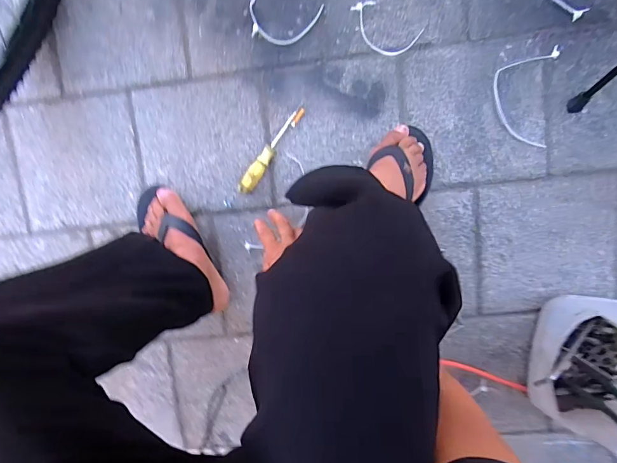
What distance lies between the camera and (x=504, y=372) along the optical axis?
765 mm

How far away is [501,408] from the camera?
2.554ft

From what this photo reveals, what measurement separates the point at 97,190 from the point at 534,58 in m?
0.833

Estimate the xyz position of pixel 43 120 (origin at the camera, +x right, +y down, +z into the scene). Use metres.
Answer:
(-0.512, -0.212, 0.721)

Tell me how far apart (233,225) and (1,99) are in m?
0.440

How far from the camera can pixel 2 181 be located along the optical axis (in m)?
0.740

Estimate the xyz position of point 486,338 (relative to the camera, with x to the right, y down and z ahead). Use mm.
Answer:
(346, 211, 765)

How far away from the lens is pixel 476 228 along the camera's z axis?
736mm

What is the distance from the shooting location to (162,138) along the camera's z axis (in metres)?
0.730

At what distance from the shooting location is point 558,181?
28.04 inches

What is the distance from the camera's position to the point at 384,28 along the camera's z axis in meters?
0.698

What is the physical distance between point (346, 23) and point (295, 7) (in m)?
0.094

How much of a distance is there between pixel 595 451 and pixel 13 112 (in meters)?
1.297

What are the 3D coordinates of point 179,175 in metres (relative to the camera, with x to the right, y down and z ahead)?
(-0.252, -0.107, 0.737)

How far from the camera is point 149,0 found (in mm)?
697

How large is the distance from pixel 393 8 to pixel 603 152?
1.458ft

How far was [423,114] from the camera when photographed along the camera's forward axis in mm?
713

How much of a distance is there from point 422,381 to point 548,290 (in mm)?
618
